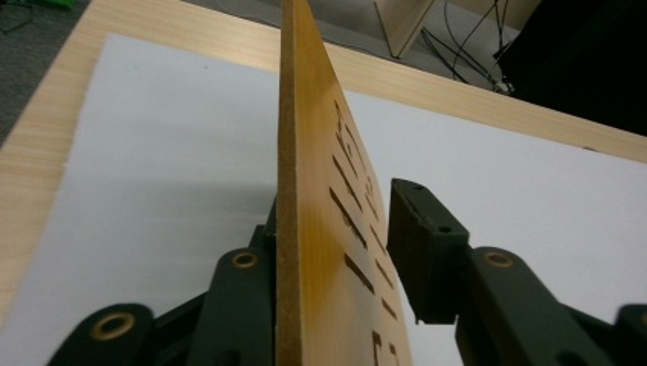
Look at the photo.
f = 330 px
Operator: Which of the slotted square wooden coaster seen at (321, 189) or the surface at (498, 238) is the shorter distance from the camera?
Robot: Checking the slotted square wooden coaster seen at (321, 189) against the surface at (498, 238), the one with less depth is the slotted square wooden coaster seen at (321, 189).
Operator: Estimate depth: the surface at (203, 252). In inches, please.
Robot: The estimated depth of the surface at (203, 252) from the camera is 6.2 in.
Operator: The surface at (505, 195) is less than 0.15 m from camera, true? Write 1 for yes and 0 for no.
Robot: 0
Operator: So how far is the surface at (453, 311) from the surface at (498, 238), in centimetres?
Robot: The actual distance between the surface at (453, 311) and the surface at (498, 238) is close to 18.1 cm.
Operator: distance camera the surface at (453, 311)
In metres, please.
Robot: The surface at (453, 311) lies at roughly 0.080 m from the camera.
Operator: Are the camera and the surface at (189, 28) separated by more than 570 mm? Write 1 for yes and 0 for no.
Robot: 0
